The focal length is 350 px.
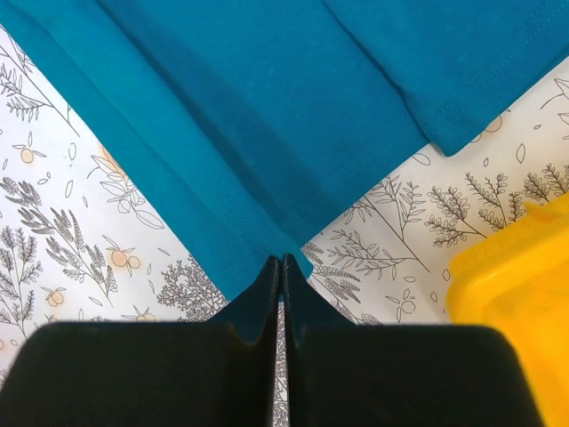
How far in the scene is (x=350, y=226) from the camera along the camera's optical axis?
20.4 centimetres

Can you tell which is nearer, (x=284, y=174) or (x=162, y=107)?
(x=162, y=107)

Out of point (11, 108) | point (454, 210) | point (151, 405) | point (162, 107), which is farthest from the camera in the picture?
point (11, 108)

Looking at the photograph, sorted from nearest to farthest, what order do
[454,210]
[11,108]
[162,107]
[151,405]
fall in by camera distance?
[151,405] → [162,107] → [454,210] → [11,108]

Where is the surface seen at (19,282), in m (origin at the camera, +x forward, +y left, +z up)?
(0.247, 0.190, -0.047)

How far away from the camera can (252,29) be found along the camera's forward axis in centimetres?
18.7

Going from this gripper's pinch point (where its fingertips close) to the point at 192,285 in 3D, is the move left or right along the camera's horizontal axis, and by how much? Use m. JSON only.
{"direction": "left", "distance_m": 0.059}

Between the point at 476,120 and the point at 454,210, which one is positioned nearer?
the point at 476,120

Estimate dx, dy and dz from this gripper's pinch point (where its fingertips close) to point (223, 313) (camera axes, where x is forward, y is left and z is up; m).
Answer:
(-0.063, 0.014, -0.005)

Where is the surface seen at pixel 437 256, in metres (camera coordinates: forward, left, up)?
(0.201, -0.088, -0.023)

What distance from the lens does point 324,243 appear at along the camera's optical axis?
8.22 inches

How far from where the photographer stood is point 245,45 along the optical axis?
19.0 centimetres

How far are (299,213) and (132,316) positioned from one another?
0.451 feet

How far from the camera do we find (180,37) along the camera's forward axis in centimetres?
19.4

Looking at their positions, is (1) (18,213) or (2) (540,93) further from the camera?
(1) (18,213)

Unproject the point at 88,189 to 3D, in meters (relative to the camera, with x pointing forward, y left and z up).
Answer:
(0.224, 0.127, 0.018)

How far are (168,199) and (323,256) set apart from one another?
10.0 cm

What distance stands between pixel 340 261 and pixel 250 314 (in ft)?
0.433

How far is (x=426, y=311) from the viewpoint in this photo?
0.208 meters

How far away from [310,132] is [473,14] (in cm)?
9.6

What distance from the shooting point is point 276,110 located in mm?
194

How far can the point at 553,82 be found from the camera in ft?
0.571

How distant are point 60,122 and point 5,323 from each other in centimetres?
15.8

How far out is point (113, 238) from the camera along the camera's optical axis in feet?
0.751

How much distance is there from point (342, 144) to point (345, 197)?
2.9 cm

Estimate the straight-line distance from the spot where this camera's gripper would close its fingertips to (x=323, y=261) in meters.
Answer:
0.067

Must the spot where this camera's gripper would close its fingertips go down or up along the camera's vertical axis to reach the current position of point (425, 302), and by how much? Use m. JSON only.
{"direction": "down", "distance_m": 0.031}
